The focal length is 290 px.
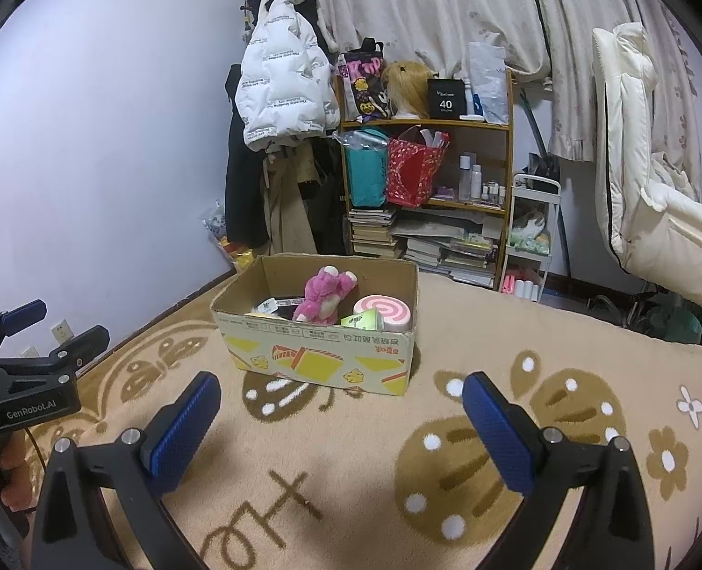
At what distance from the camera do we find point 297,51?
30.36 inches

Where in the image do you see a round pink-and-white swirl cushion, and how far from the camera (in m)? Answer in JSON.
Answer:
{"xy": [387, 310], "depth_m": 0.388}

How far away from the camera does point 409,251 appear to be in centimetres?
122.8

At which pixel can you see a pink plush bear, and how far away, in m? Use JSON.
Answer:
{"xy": [326, 294], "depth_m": 0.387}

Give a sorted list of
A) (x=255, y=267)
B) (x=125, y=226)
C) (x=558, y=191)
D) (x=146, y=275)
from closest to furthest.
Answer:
1. (x=255, y=267)
2. (x=558, y=191)
3. (x=125, y=226)
4. (x=146, y=275)

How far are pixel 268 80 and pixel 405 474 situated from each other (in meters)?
1.107

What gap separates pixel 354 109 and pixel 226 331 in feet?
3.380

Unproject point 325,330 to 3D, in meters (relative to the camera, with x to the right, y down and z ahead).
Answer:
(-0.026, 0.046, 0.294)

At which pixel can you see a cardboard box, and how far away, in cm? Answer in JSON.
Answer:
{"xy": [315, 355], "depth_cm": 32.2}

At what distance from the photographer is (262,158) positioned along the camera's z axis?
3.526 feet

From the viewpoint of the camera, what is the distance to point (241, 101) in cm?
80.1

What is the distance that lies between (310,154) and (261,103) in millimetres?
396

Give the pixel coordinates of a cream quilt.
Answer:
(647,177)

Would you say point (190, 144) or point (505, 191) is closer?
point (505, 191)

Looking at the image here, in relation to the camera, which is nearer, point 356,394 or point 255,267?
point 356,394

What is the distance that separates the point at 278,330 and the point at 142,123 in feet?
3.969

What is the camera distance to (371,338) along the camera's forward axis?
0.288m

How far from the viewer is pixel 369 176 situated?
107.6 cm

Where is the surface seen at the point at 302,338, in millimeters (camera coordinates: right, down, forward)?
(-53, 58, 309)

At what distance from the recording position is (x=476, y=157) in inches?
40.82

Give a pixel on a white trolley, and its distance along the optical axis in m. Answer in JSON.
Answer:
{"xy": [530, 233], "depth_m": 0.943}

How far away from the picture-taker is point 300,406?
1.084 ft
